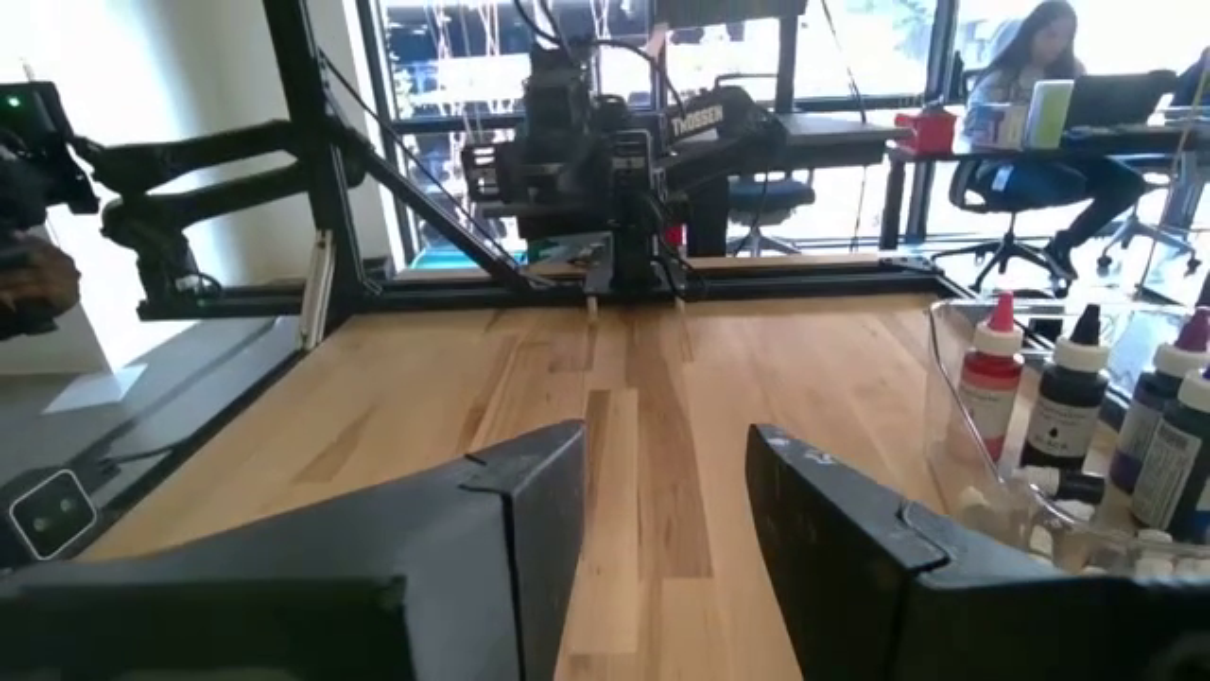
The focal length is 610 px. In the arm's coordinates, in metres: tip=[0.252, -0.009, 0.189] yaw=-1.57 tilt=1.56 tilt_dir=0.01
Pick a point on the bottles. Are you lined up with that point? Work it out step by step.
Bottles: pixel (1078, 405)
Spot straight below the gripper: below the picture
Error right in the picture ≈ 0.264 m
Error up in the picture ≈ 0.239 m
Picture right, in the arm's axes = (cos(yaw), sin(yaw)) = (cos(-1.57), sin(-1.57)) = (0.001, -1.000)
Picture up, in the arm's axes = (-sin(yaw), cos(yaw)) = (1.000, 0.001)
Move = error right × picture right + error up × picture up = 0.264 × (0.001, -1.000) + 0.239 × (1.000, 0.001) = (0.239, -0.264) m
Target = tip + move = (0.252, -0.009) + (0.239, -0.264) = (0.491, -0.273) m
Length of the move = √(0.239² + (-0.264)²) = 0.356 m
Lined up (within 0.02 m)? 0.356 ≥ 0.02, so no
